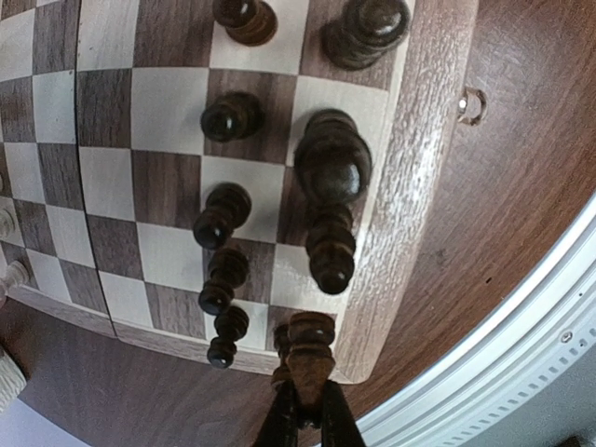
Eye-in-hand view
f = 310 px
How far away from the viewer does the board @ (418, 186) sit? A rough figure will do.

4in.

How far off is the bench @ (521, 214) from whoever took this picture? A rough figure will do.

5in.

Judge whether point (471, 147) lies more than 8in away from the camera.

No.

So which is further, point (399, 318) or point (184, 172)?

Point (399, 318).

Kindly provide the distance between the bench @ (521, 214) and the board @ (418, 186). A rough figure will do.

3in.

